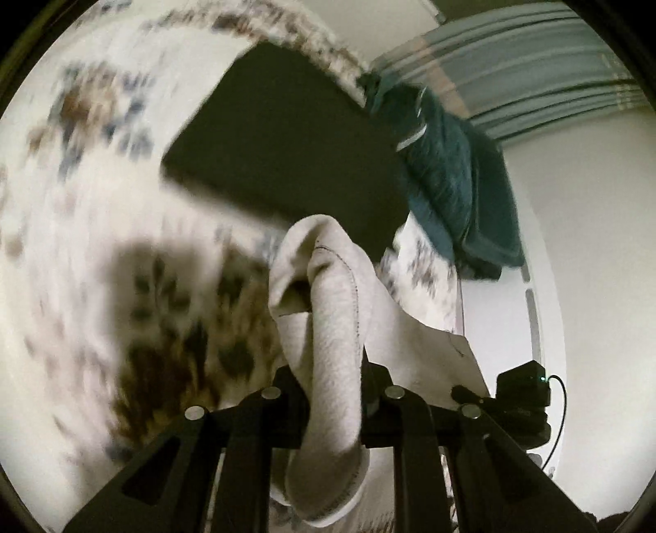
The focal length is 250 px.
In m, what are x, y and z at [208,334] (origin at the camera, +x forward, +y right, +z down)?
(0.243, -0.129, 0.060)

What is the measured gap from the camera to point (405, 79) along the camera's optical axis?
1031 mm

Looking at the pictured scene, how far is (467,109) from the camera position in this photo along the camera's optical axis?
1.015m

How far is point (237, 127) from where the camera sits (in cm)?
22.5

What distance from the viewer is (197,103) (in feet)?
0.871

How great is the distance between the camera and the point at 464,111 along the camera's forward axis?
3.387ft

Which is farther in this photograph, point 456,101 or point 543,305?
point 456,101

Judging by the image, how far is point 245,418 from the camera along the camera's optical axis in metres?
0.069

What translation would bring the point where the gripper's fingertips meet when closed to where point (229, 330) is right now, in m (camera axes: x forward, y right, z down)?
(0.134, -0.111, 0.023)

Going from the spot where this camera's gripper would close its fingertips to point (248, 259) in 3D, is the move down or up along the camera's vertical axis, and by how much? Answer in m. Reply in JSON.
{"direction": "up", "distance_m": 0.058}

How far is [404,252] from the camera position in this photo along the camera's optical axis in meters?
0.617

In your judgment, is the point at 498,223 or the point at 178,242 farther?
the point at 498,223

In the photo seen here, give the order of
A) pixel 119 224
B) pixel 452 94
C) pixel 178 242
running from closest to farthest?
pixel 119 224
pixel 178 242
pixel 452 94

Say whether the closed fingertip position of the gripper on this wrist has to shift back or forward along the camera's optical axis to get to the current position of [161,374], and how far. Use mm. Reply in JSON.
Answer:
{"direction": "forward", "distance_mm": 63}

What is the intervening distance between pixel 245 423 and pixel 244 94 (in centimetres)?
30.4

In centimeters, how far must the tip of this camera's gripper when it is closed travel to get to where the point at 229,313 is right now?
17.8

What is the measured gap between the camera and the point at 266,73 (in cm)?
22.8

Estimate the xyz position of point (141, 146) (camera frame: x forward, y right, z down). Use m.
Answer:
(0.205, -0.221, -0.155)

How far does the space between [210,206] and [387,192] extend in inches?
9.42

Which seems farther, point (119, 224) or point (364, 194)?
point (364, 194)

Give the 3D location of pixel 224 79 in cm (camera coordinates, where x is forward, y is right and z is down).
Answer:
(20.2, -11.9, -22.6)

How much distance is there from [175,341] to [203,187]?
0.179 metres

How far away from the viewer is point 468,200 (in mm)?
708

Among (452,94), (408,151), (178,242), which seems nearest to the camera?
(178,242)

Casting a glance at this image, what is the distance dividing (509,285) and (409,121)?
77.3 centimetres

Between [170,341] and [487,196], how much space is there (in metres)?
0.984

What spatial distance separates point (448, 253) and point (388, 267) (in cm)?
39.7
